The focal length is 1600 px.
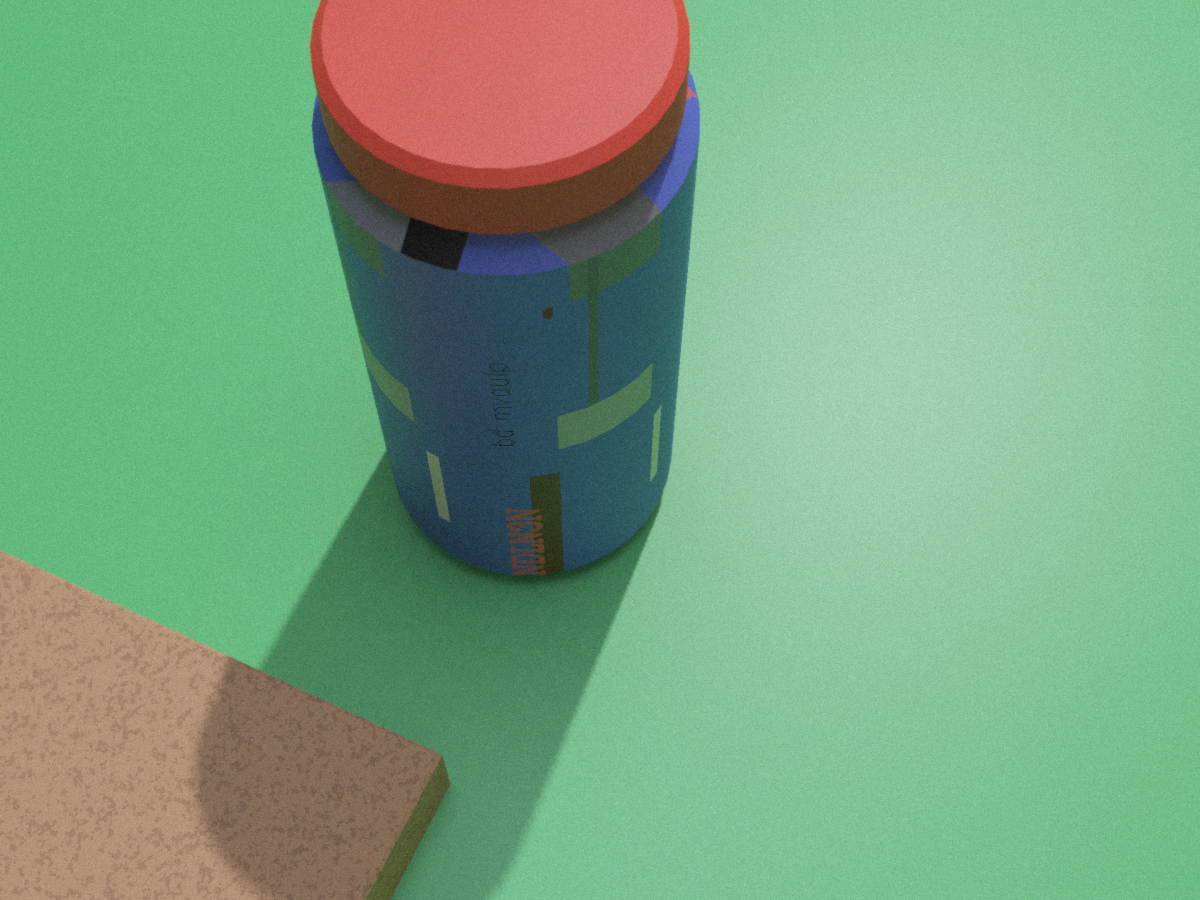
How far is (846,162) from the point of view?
40.1 cm

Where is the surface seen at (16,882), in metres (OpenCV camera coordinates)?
(-0.107, 0.080, 0.295)

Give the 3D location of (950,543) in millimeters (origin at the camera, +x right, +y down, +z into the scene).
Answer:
(77, 21, 351)

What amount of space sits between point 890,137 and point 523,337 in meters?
0.181

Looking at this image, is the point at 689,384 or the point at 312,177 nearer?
the point at 689,384

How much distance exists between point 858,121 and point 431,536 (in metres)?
0.158

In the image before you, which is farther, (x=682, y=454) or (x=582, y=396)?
(x=682, y=454)

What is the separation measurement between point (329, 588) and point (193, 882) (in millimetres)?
73

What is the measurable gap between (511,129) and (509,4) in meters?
0.024

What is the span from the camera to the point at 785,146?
15.89 inches

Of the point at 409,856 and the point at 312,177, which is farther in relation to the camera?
the point at 312,177

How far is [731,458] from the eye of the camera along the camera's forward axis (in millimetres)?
361

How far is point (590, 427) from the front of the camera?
0.290 m

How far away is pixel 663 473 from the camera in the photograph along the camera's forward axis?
1.120 feet

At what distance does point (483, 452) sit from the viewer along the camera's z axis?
0.294 m

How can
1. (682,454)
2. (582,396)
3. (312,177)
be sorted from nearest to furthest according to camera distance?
(582,396)
(682,454)
(312,177)

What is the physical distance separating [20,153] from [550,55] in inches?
8.50

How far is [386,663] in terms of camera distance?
0.338 metres

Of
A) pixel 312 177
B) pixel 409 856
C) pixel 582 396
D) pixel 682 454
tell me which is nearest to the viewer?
pixel 582 396

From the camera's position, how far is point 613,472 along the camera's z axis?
0.311 m

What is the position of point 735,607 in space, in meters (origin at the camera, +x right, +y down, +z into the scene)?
(0.029, 0.034, 0.344)

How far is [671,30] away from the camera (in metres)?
0.240

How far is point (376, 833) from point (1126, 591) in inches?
6.59
